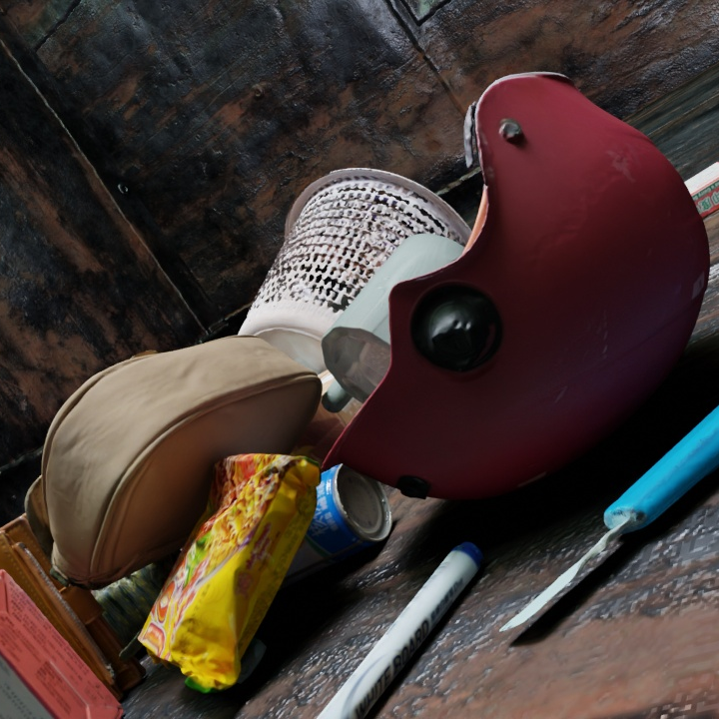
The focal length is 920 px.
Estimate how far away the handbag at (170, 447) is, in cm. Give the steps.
Edges: (51, 568), (290, 357)
True size ≈ 20.9 cm
Size in the image = sqrt((290 - 51)^2 + (568 - 357)^2) = 319 px
Depth = focal length * true size / size in the image = 920 * 20.9 / 319 = 60.3 cm
